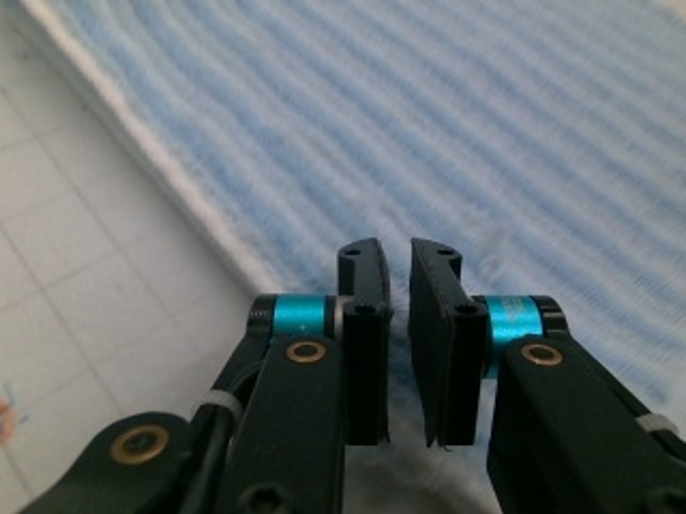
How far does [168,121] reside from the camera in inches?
5.80

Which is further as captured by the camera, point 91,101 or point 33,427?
point 91,101

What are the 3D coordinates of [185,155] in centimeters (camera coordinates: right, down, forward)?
(-4.7, -3.1, 14.1)

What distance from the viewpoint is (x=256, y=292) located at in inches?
4.72

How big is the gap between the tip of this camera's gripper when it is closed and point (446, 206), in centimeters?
4.8

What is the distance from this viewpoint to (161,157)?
13.8cm

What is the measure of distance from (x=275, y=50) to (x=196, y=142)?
2.25 inches

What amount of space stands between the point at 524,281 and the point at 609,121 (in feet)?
0.332

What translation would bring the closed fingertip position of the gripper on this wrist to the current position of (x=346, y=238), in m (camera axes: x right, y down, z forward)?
(-0.010, -0.013, 0.021)

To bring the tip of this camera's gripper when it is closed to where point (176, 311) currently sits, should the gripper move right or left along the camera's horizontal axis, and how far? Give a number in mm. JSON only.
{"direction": "left", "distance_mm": 52}

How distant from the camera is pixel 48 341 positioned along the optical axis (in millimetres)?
105

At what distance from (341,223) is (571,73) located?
0.143 m

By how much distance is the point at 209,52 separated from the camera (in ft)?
0.553

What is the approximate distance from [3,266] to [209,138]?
2.59 inches

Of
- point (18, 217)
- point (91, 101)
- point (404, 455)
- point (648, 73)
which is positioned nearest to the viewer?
point (404, 455)

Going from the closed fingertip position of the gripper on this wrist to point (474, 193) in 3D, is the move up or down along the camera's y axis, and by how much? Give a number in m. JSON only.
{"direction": "up", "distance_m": 0.029}

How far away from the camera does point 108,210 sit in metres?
0.126

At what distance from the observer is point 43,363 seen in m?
0.102

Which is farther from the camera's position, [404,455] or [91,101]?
[91,101]

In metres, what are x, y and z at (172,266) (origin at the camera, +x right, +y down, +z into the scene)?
(-0.044, 0.002, 0.120)

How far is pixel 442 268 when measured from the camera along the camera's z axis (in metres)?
0.091

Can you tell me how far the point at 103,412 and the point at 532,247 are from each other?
0.415ft

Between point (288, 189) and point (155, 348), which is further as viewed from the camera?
point (288, 189)

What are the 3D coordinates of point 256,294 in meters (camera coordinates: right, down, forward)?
(-0.022, 0.010, 0.120)

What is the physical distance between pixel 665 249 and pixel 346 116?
0.120m

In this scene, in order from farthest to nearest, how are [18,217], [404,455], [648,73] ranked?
[648,73], [18,217], [404,455]

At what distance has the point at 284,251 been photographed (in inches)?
5.06
